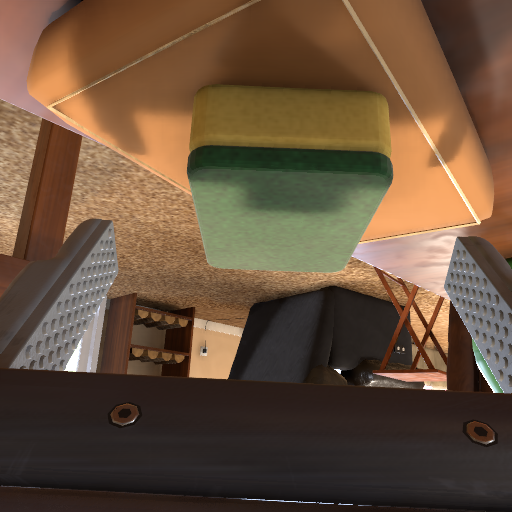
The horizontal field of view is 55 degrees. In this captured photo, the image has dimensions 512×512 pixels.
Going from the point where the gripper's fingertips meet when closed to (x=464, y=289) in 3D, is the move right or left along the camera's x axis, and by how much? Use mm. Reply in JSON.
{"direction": "right", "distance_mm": 54}

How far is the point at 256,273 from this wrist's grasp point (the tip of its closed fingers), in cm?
301.1

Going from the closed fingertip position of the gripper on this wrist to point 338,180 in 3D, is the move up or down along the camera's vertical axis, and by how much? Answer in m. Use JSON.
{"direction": "up", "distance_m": 0.023}

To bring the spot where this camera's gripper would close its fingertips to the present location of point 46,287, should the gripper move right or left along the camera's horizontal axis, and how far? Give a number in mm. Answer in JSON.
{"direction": "left", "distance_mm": 61}

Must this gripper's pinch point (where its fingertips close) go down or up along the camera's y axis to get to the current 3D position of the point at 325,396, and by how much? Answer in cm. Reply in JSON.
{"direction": "down", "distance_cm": 2.2}

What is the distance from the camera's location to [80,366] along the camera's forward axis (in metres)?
3.769

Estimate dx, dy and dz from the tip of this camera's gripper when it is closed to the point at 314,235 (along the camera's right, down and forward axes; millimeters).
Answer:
(14, -7, 29)

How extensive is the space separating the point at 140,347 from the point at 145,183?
207.5cm

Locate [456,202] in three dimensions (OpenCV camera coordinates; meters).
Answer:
(0.095, -0.025, 0.233)

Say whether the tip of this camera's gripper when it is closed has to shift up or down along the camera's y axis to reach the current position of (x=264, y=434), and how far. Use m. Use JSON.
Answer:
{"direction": "down", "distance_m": 0.025}

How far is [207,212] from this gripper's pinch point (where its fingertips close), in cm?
3.3

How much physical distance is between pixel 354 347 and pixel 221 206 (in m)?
3.222

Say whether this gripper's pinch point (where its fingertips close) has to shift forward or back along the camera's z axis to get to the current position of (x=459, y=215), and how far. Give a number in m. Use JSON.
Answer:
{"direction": "forward", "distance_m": 0.083}

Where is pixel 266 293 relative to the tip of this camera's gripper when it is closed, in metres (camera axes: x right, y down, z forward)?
(0.070, 0.281, 3.497)

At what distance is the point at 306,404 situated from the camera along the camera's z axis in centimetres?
7.3

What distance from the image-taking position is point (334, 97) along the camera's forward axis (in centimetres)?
15.6

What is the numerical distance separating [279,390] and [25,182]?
223.2cm

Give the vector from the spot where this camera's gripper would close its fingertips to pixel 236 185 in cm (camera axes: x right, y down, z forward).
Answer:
(-1.5, -2.2, -0.6)

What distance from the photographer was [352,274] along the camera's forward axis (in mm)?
3091

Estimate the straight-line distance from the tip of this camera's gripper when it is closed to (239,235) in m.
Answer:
0.036
